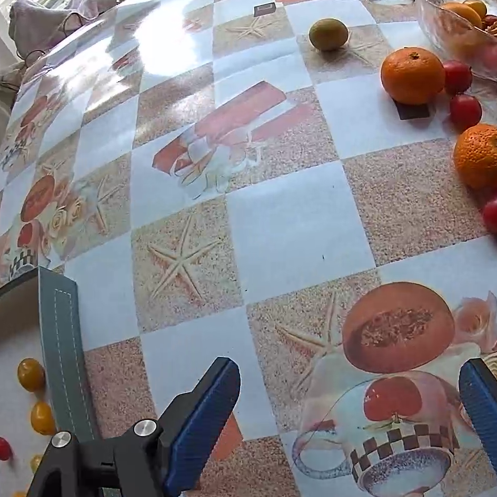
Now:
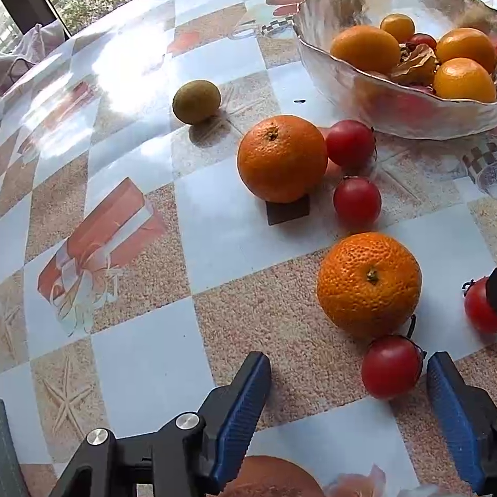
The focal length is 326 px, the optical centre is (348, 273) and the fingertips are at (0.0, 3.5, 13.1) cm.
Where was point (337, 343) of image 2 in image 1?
[458, 197]
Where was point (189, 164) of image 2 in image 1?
[326, 76]
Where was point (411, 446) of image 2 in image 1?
out of view
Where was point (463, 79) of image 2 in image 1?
out of view
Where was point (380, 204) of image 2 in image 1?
[481, 114]
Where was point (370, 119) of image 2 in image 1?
[469, 63]
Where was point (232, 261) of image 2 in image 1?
[373, 139]
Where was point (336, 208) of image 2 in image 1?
[451, 113]
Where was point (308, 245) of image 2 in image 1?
[431, 134]
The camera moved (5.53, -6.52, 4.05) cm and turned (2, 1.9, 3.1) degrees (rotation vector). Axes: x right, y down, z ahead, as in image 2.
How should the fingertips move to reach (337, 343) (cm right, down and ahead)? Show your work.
Match in image 1: (458, 197)
Lens distortion: small
Corrected for the turn = (458, 197) rotated by (-2, -1.9, -3.1) degrees = (441, 204)
Disparity in y = 204 - 343 = -139 px
Pixels from centre = 204 - 273 = -69 px
Depth = (focal length · move down - pixels from centre · move ahead) / disparity = (326 · (-6.52) - (-69) · 4.05) / (-139) = (-2125.52 - (-279.45)) / (-139) = -1846.07 / (-139) = 13.3 cm
Right of the camera = (x - centre x) · depth / focal length = (337 - 348) · 13.3 / 326 = -0.4 cm
Down from the camera = (y - centre y) · depth / focal length = (343 - 273) · 13.3 / 326 = 2.9 cm
From the fingertips = (right, down, depth) - fingertips = (-0.4, 2.9, 13.3) - (0.0, 3.5, 13.1) = (-0.4, -0.6, 0.2) cm
Between the fingers? yes
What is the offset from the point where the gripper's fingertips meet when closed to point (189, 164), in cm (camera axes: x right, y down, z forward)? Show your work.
Match in image 1: (326, 76)
Lens distortion: too large to triangulate
Depth by eye ≈ 14.9 cm
Right of the camera ≈ -8.3 cm
Down from the camera ≈ -5.7 cm
From the fingertips = (right, down, depth) - fingertips = (-8.3, -5.7, 14.9) - (0.0, 3.5, 13.1) = (-8.3, -9.2, 1.8) cm
Between the fingers? no
